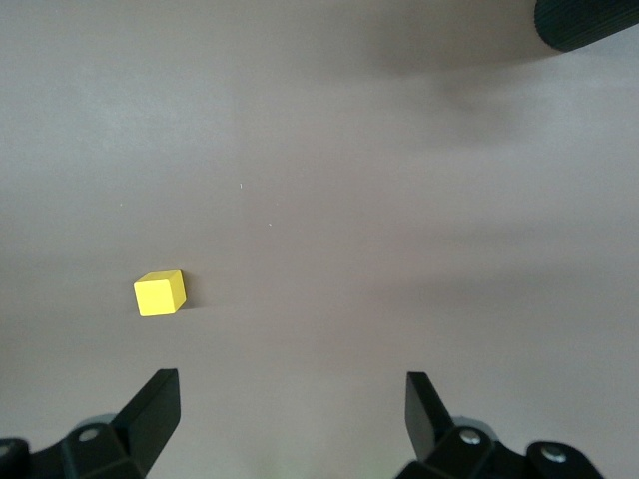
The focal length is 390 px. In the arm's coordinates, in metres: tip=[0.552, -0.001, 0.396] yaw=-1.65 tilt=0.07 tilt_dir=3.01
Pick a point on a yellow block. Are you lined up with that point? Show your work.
Yellow block: at (161, 294)
Spot straight below the gripper: (312, 231)
Gap right in the image ≈ -0.204 m
Gap up in the image ≈ -0.075 m
Image right, in the arm's axes = (cos(yaw), sin(yaw)) = (cos(-1.65), sin(-1.65)) = (-0.079, -0.997)
Image up, in the arm's axes = (-sin(yaw), cos(yaw)) = (0.997, -0.079)
Move = gap right · image right + gap up · image up = -0.204 · (-0.079, -0.997) + (-0.075) · (0.997, -0.079) = (-0.059, 0.209) m
Goal = tip + move = (0.552, -0.001) + (-0.059, 0.209) = (0.493, 0.208) m
Distance to move = √((-0.059)² + 0.209²) = 0.217 m
Lined up (within 0.02 m)? 0.217 ≥ 0.02, so no
